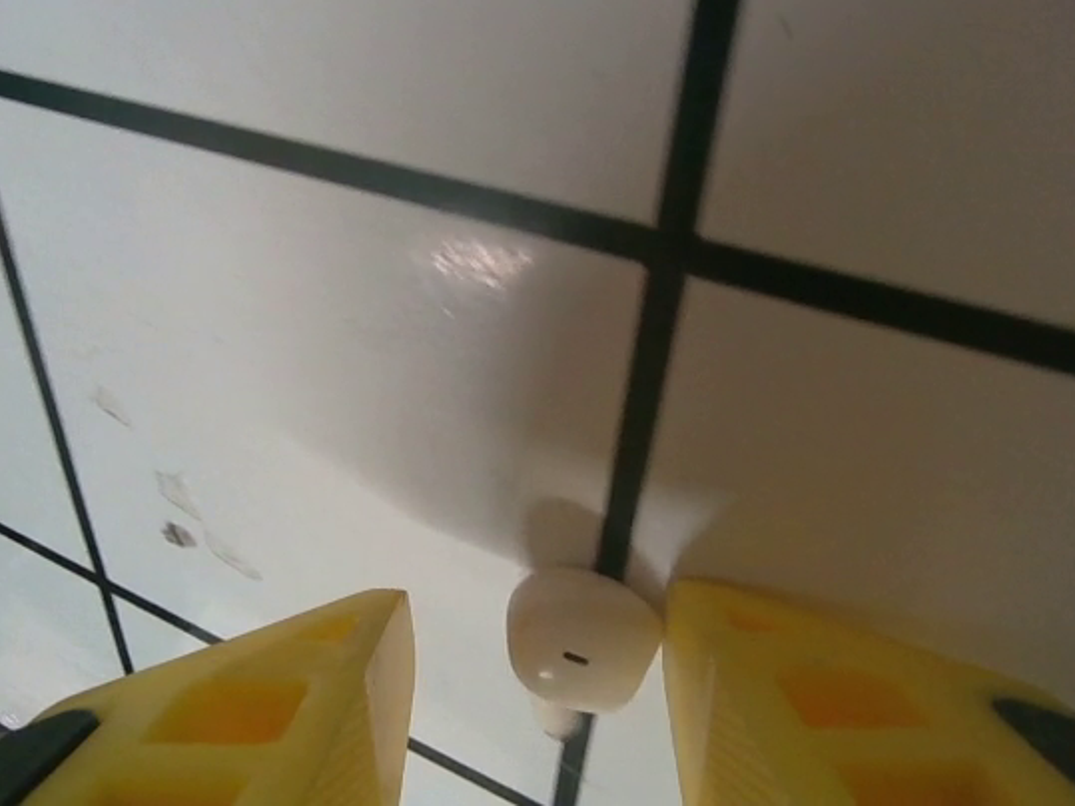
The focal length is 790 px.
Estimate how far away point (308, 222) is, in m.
0.090
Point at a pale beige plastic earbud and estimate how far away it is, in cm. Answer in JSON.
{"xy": [583, 635], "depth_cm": 9.1}
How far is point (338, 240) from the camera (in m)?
0.089
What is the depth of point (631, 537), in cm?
9.1
